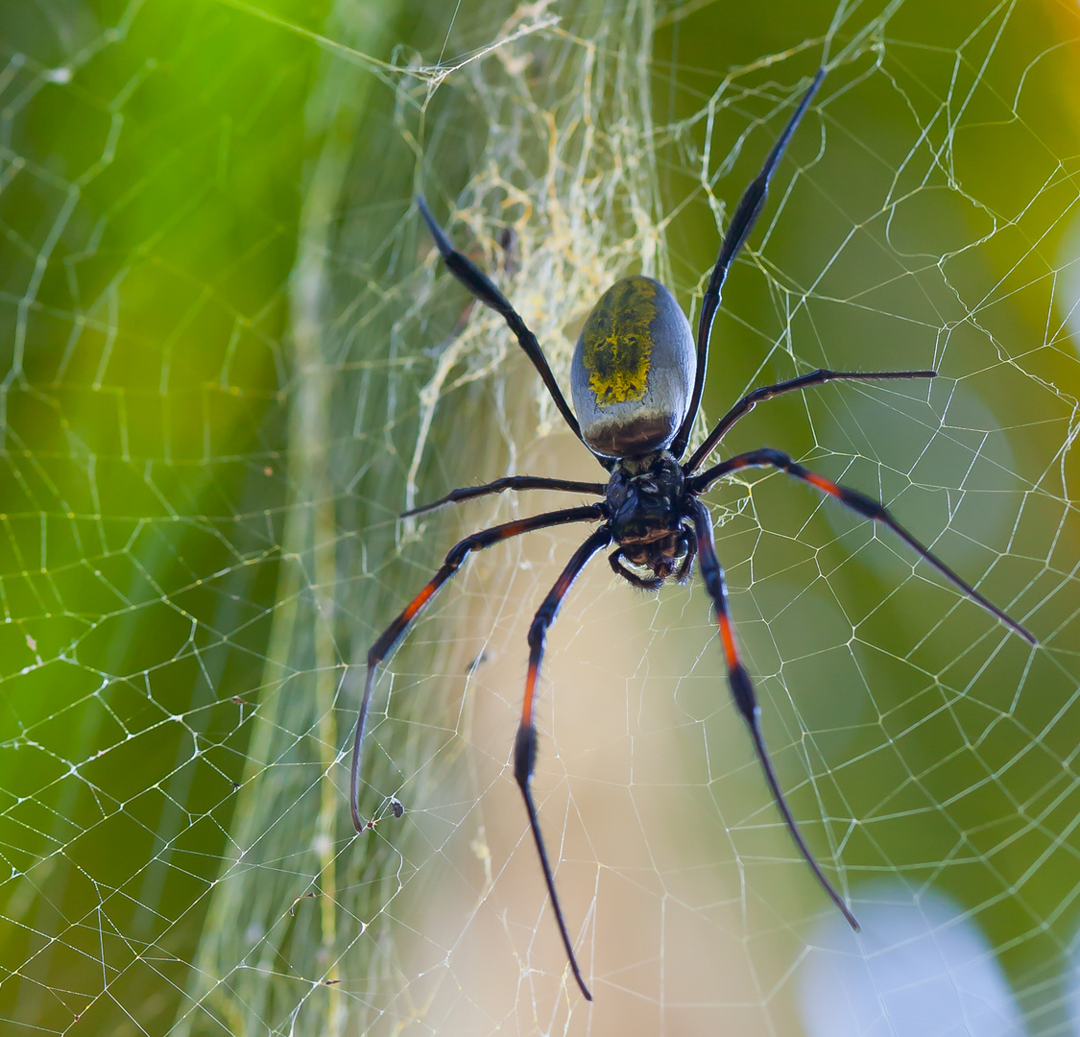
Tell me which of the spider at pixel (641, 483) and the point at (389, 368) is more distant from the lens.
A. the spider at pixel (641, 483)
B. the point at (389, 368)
B
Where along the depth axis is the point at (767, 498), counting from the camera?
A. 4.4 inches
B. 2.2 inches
A
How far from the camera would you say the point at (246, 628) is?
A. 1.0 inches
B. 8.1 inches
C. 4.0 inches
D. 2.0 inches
C
